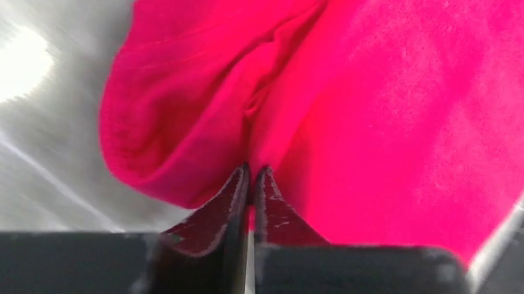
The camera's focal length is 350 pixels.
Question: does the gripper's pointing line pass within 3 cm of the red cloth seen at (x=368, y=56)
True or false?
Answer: false

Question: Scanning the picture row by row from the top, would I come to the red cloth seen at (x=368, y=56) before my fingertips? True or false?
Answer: true

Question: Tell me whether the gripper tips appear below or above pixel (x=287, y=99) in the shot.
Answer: below

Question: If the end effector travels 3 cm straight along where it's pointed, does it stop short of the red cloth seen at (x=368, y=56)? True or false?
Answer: true

